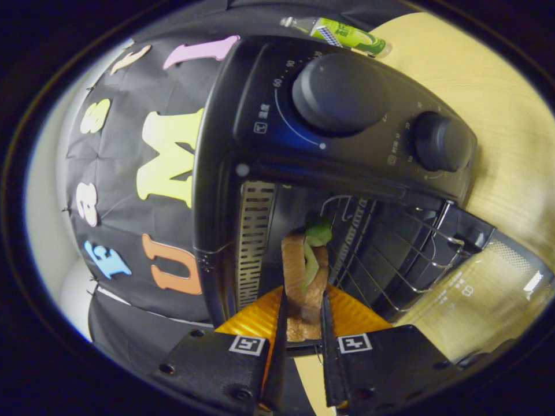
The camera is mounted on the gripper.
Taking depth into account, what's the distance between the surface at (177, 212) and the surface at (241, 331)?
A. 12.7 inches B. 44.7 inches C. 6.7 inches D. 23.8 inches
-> D
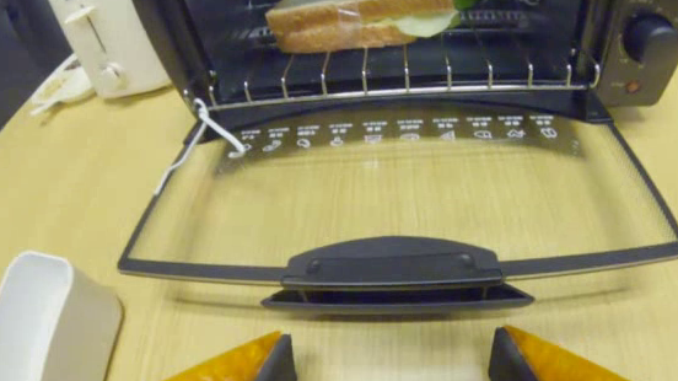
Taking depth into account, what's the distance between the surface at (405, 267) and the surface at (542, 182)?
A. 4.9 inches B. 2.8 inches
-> A
